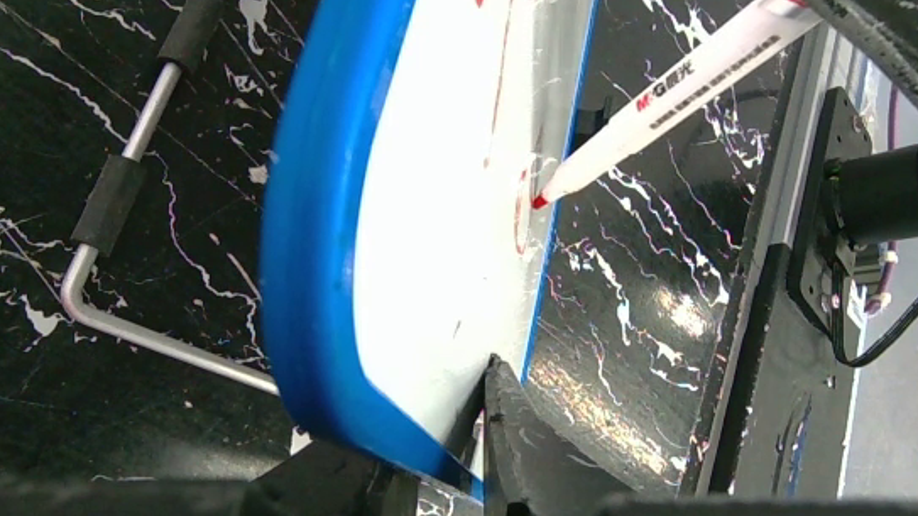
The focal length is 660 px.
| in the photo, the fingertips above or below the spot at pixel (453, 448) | above |
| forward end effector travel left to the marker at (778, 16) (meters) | 0.030 |
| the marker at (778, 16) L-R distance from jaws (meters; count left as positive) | -0.058 |
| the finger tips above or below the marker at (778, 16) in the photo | below |
